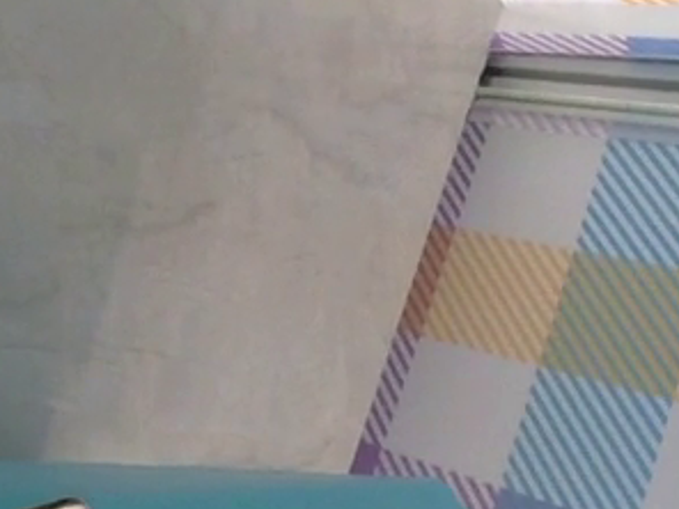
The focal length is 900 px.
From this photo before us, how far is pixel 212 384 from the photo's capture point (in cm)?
41.9

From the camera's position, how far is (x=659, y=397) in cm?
61.2

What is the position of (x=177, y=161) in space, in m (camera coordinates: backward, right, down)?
(-0.365, -0.066, -0.038)

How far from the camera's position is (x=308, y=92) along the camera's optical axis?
44.7 centimetres

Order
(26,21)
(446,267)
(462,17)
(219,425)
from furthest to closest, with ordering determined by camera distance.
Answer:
(446,267) > (462,17) > (219,425) > (26,21)

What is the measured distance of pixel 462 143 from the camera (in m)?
0.723

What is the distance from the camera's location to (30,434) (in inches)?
12.50

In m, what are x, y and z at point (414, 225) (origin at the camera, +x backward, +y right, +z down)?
(-0.594, 0.046, -0.018)

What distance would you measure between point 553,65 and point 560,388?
236 mm

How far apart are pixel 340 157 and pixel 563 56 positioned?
10.59 inches

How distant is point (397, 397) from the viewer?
672 millimetres

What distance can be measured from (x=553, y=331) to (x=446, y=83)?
7.52 inches

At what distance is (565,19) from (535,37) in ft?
0.112

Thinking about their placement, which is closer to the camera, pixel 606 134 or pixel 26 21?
pixel 26 21

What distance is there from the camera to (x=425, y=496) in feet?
0.632

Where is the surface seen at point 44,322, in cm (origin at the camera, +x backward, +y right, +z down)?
(-31.4, -10.6, 2.4)

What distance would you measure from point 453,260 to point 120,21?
1.373ft

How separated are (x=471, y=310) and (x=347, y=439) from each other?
160 mm

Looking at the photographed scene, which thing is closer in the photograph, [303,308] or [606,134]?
[303,308]

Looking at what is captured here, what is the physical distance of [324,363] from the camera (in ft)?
1.707

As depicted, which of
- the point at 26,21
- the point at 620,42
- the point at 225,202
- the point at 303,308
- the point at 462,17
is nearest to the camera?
the point at 26,21

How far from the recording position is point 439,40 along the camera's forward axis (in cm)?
57.2

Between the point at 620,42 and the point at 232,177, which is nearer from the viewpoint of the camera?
the point at 232,177
